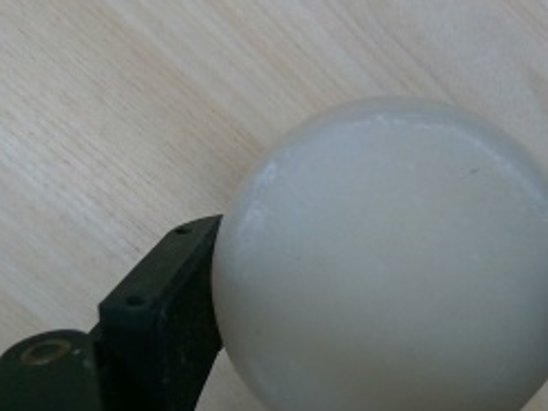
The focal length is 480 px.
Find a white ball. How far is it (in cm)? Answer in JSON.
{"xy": [394, 275], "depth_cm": 7.6}
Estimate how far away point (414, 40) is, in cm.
14.0
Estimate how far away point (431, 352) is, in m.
0.08
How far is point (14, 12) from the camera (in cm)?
13.2
